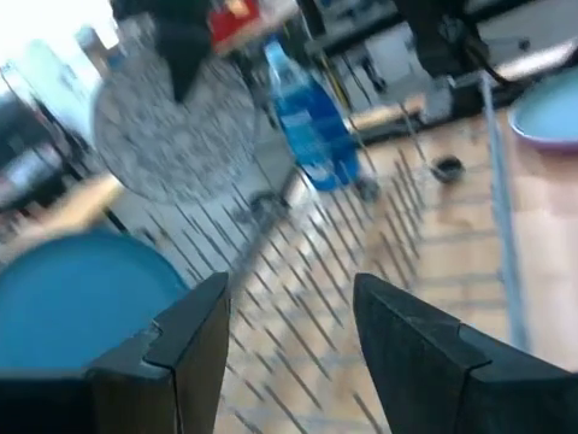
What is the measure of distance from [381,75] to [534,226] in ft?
9.974

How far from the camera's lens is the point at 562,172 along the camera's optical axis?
0.519 meters

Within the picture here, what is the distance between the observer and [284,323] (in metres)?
0.541

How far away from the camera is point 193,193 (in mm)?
555

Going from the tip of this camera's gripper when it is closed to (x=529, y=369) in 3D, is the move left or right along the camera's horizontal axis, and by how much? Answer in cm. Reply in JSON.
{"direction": "right", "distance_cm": 3.5}

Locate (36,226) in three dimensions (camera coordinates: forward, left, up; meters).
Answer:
(2.235, 1.530, -0.054)

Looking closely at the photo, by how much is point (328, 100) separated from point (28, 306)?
0.560 meters

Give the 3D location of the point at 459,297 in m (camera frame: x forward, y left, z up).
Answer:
(0.448, -0.188, -0.089)

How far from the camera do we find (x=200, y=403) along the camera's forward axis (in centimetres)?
7.1

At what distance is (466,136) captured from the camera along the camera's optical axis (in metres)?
0.678

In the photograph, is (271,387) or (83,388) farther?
(271,387)

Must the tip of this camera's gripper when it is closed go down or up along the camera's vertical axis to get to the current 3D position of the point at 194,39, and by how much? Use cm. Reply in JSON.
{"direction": "up", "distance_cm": 20.2}

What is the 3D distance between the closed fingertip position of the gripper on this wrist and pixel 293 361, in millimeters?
406

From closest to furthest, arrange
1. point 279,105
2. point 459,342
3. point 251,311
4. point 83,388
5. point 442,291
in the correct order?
point 83,388 → point 459,342 → point 442,291 → point 251,311 → point 279,105

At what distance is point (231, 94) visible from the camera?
0.503 metres

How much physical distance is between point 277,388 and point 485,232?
0.320 m

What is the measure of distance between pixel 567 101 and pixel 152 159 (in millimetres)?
610

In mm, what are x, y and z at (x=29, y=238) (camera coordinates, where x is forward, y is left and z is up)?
(2074, 1463, -118)

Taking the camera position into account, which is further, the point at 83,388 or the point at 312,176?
the point at 312,176

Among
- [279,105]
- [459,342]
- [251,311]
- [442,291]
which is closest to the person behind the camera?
[459,342]

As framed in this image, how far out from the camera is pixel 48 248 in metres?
0.480

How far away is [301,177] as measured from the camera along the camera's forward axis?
84.8 cm

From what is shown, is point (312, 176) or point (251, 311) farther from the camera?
point (312, 176)

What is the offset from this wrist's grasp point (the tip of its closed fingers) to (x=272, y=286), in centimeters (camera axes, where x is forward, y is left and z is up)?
(50.8, 2.8, -9.0)

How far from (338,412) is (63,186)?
2.987 m

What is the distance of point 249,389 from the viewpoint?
0.479 m

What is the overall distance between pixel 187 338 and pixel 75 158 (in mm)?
3201
